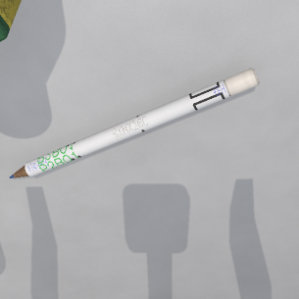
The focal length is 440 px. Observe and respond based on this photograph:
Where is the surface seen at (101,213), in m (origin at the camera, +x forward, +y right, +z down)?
(0.288, -0.032, 0.042)

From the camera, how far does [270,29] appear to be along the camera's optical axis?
0.199m

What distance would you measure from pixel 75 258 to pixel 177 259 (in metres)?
0.077

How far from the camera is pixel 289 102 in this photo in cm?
22.9

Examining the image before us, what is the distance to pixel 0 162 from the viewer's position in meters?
0.251

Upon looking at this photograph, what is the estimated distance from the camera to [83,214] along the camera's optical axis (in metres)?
0.288

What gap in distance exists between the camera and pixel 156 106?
0.226 metres

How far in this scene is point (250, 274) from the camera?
1.142 ft

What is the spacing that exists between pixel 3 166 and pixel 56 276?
0.420ft

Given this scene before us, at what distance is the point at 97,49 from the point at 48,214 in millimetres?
131

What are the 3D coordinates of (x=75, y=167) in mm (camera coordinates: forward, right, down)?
(256, -44, 10)

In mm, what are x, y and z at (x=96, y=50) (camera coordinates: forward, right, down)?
(202, -25, -46)

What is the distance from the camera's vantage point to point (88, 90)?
0.218 metres

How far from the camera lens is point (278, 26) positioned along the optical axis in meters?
0.198

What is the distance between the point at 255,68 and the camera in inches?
8.37
